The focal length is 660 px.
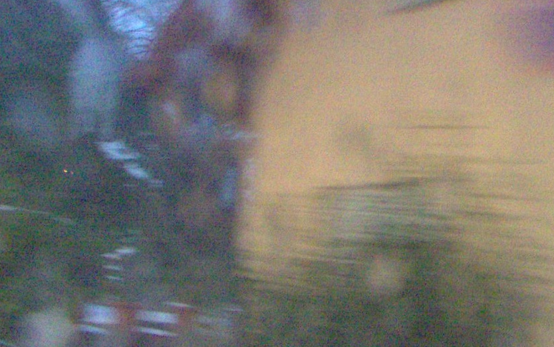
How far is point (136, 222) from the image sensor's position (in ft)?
41.2

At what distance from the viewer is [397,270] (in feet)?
10.4

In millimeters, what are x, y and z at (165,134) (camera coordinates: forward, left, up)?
(14981, 2484, 795)

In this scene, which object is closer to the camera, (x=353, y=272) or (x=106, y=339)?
(x=353, y=272)

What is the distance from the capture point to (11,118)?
11352mm

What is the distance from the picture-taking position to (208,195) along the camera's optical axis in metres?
14.4

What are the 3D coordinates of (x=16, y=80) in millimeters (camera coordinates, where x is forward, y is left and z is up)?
(11419, 4354, 1464)

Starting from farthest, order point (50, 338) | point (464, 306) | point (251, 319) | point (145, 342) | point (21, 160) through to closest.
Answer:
point (21, 160) → point (145, 342) → point (50, 338) → point (251, 319) → point (464, 306)

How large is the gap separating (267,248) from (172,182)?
7014 mm

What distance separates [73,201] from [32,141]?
1.47m

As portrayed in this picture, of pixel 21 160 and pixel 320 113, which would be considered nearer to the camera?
pixel 320 113

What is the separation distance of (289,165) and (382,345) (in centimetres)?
417

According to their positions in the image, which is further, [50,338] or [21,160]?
[21,160]

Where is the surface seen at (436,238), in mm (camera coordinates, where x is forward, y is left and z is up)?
(3256, -799, -311)

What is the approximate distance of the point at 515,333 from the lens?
2.97 m

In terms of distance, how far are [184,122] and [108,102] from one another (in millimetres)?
1694

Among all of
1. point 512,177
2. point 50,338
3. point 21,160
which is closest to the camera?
point 512,177

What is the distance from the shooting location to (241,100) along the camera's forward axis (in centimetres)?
806

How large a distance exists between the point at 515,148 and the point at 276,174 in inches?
103

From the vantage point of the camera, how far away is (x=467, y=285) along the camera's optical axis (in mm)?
2898

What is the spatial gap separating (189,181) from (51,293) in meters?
8.45

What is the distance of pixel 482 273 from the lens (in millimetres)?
2958

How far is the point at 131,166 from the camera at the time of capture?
42.5 feet
